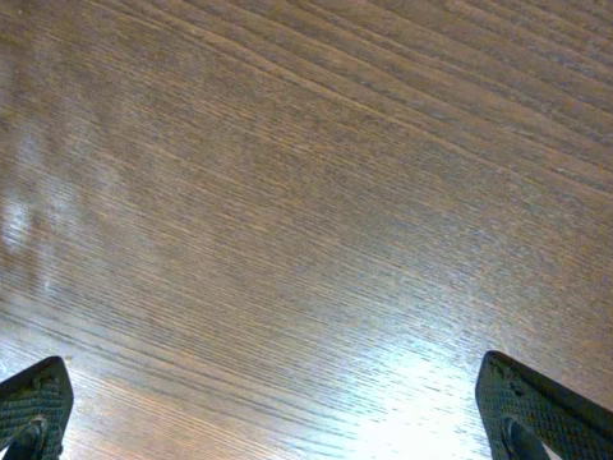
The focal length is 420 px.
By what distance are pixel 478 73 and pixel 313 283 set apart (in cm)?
10.5

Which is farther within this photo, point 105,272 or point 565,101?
point 105,272

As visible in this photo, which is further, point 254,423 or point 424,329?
point 254,423

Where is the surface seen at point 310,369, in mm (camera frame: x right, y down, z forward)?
(2, 68, 202)

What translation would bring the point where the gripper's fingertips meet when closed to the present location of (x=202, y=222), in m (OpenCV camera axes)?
(-0.038, -0.037, 0.086)

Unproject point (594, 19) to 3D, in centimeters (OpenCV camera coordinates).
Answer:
(9.6, -7.1, 14.5)

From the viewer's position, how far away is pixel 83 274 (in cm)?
19.5

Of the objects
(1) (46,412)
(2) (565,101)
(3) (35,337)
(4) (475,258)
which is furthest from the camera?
(3) (35,337)

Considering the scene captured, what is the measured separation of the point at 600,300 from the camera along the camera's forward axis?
179 mm

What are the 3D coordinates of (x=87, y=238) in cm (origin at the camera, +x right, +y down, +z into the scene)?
(-10.3, 0.4, 18.8)

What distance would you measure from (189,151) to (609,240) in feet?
0.564

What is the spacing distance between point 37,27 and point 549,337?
251 millimetres

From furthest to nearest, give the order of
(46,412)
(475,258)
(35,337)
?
(35,337), (475,258), (46,412)

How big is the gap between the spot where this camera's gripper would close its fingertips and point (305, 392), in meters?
0.122

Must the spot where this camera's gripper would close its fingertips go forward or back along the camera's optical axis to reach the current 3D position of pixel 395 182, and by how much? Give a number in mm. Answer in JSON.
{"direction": "forward", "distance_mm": 74}

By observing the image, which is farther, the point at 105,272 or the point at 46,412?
the point at 105,272

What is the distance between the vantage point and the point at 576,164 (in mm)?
161

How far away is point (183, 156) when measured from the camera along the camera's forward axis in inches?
6.73

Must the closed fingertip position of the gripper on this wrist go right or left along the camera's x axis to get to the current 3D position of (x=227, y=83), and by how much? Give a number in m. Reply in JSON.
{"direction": "left", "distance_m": 0.023}

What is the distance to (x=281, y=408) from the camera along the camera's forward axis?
8.36 inches

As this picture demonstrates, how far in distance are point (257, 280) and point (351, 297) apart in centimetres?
4.3

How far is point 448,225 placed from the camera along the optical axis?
0.173 metres

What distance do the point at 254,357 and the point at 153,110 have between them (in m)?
0.123

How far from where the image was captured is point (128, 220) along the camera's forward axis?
0.600 feet

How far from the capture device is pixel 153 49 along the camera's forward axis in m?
0.157

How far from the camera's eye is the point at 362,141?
0.538 feet

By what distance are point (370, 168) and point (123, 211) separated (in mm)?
110
